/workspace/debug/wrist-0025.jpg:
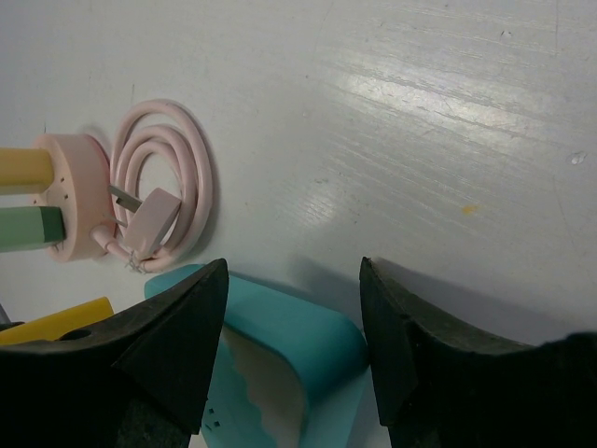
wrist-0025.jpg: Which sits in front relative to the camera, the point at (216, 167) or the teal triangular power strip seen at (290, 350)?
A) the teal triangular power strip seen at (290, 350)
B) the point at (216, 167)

A

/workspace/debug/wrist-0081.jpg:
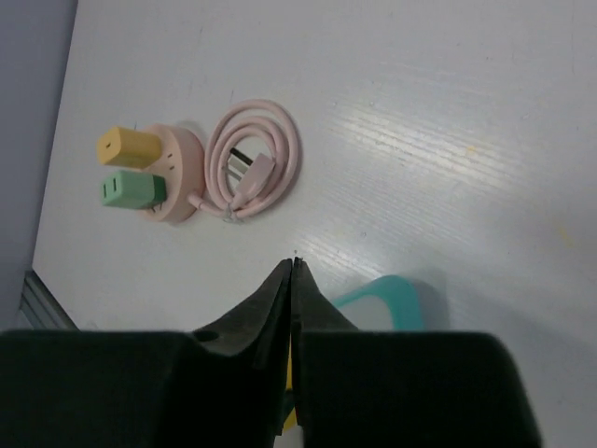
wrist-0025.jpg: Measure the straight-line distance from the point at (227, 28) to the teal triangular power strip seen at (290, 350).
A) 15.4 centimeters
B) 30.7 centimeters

A

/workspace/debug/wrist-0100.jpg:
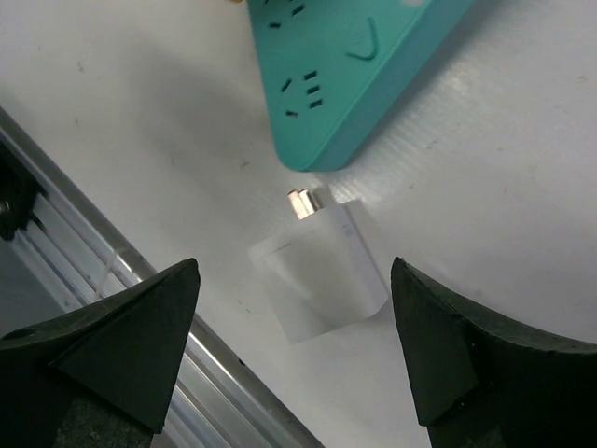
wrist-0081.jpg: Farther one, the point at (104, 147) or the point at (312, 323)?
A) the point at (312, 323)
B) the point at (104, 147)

B

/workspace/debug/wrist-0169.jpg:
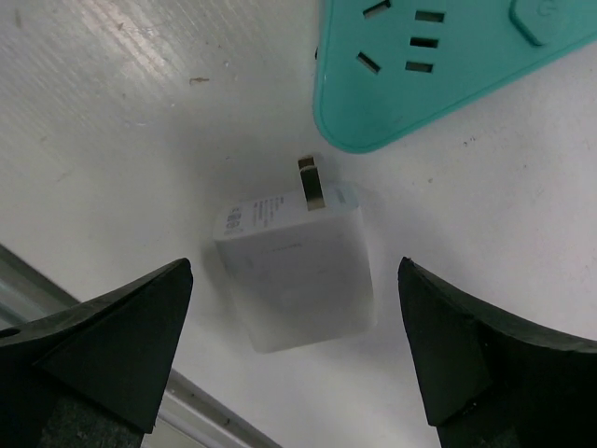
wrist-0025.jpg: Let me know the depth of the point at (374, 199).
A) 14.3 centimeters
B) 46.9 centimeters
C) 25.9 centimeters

A

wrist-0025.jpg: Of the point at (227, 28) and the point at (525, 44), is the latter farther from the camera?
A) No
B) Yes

A

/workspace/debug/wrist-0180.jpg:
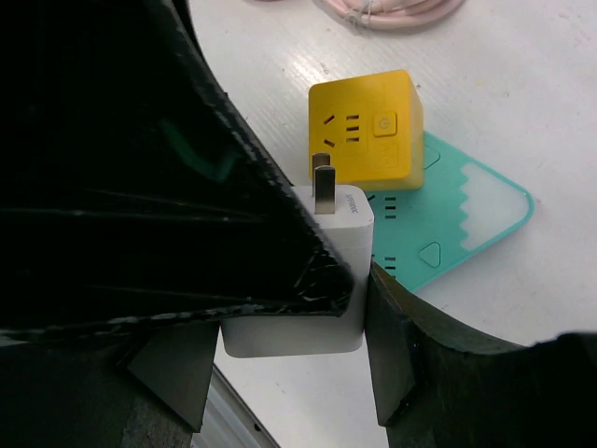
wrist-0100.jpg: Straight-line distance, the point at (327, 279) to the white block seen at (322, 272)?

0.4 centimeters.

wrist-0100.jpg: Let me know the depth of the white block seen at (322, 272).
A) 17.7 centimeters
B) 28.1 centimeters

A

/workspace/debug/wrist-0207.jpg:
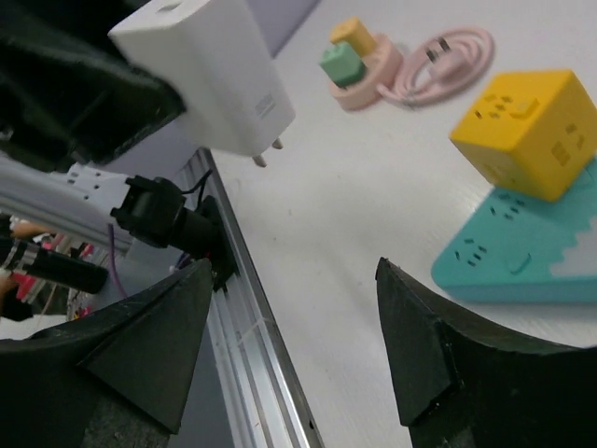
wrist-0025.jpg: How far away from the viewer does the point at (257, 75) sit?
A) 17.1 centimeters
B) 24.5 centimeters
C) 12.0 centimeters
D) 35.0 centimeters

A

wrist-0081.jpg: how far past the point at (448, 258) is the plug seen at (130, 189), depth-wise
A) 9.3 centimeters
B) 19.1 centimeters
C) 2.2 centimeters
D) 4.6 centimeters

A

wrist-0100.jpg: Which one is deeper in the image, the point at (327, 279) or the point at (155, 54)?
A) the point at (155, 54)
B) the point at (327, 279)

A

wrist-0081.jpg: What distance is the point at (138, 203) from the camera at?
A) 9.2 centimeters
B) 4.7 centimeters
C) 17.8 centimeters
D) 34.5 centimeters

D

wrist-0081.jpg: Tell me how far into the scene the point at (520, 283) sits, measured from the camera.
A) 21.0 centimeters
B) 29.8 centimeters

A

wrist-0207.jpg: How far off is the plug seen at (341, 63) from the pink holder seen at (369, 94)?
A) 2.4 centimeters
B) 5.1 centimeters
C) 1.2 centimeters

B

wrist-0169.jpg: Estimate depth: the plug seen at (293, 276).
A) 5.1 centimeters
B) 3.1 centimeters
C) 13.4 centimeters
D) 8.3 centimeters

C

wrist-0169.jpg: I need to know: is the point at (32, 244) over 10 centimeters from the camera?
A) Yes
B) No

A

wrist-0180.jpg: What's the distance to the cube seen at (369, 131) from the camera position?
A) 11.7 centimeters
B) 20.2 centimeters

B

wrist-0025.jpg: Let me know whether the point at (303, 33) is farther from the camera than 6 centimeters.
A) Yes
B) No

A

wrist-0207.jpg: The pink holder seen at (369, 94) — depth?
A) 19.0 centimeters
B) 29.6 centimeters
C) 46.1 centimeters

C

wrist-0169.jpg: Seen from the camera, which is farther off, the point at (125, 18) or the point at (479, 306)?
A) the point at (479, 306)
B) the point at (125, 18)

B

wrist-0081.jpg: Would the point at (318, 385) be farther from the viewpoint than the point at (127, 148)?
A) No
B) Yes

A

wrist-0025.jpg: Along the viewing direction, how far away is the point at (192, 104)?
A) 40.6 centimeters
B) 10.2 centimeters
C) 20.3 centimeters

C

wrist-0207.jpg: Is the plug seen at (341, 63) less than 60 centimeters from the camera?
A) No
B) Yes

B

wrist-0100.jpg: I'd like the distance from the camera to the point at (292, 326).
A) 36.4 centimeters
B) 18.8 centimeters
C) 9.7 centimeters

B

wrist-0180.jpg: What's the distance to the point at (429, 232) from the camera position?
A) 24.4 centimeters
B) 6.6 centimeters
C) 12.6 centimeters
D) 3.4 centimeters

A

